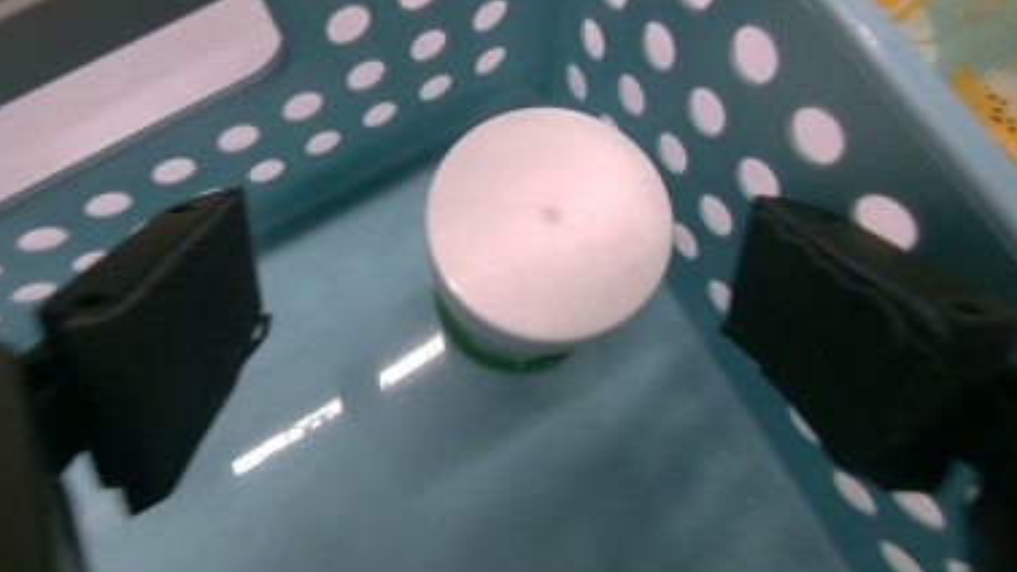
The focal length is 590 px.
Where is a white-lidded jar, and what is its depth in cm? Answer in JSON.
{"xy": [548, 230], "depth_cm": 9.5}
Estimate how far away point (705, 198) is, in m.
0.115
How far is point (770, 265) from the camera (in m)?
0.082
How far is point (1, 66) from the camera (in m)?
0.083
